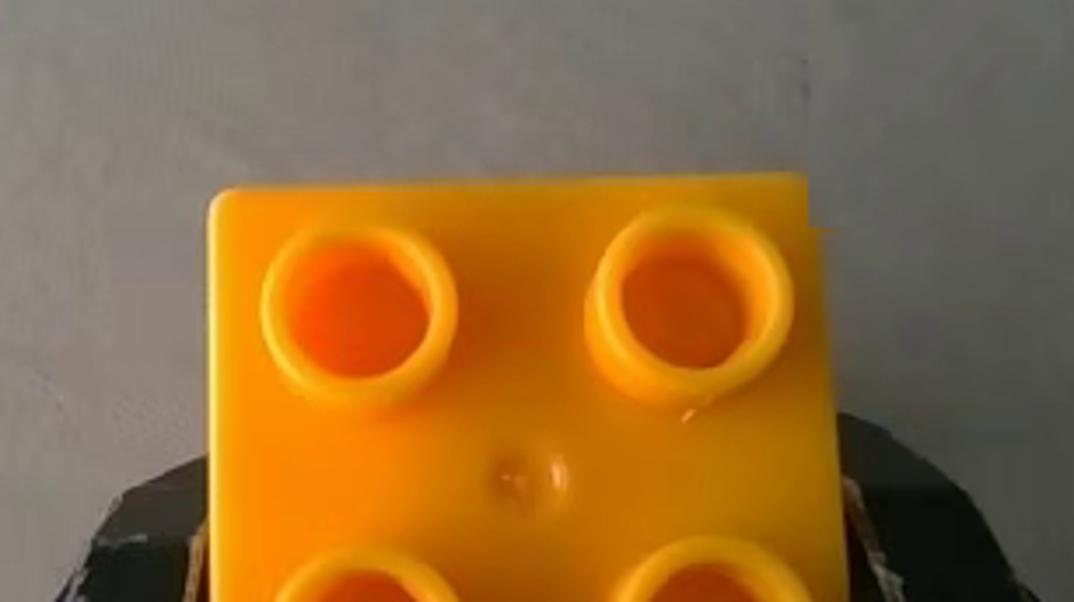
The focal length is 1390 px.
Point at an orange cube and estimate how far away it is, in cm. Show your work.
Location: (526, 537)
Edge pixels: (211, 499), (837, 487)
Apparent size = √((837 - 211)² + (499 - 487)²) = 626 px
Physical size ≈ 3.3 cm
Distance = focal length × physical size / apparent size = 1390 × 3.3 / 626 = 7.3 cm
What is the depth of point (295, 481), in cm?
7.3
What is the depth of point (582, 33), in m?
0.137
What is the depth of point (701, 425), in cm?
7.3
